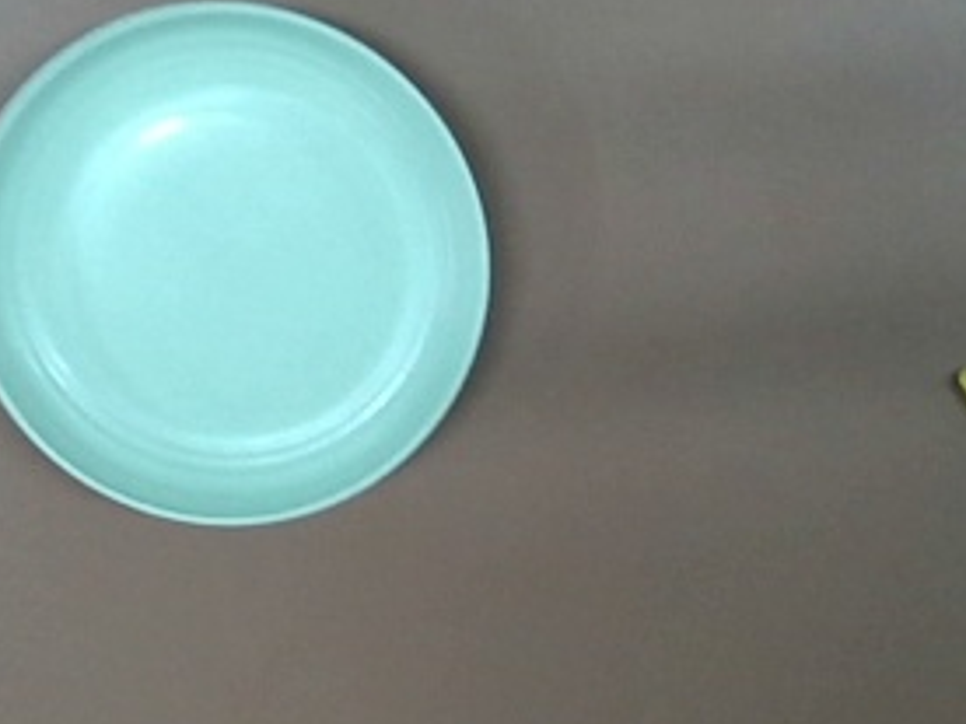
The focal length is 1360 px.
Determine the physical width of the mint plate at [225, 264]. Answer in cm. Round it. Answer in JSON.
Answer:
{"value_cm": 20}
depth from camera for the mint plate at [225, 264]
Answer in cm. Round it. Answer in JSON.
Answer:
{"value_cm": 53}
